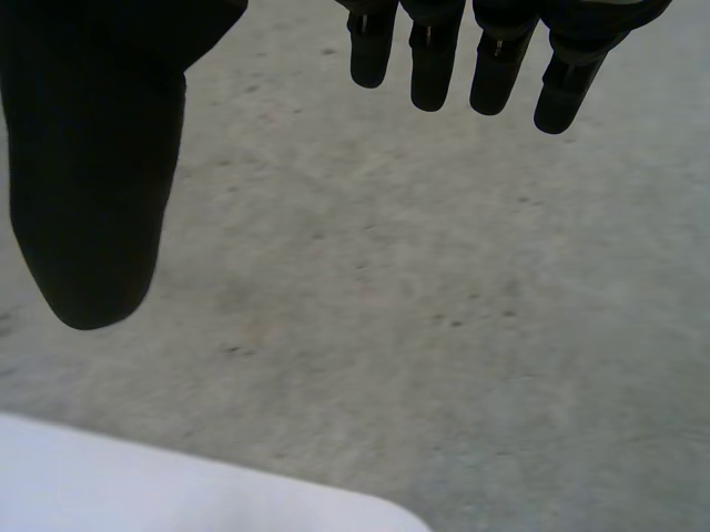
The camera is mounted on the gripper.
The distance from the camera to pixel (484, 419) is 52.2 centimeters.
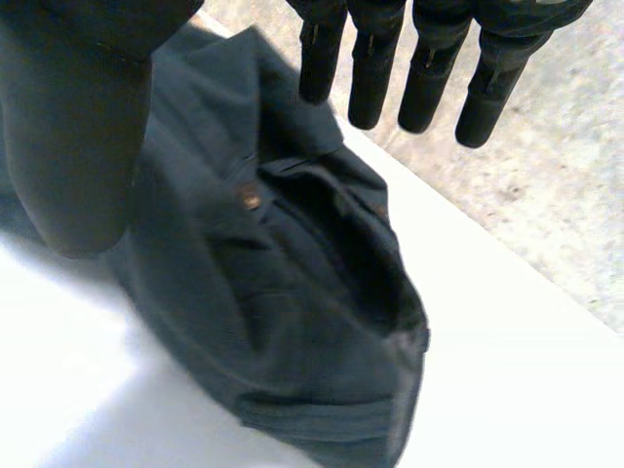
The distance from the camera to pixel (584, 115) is 51.8 centimeters.
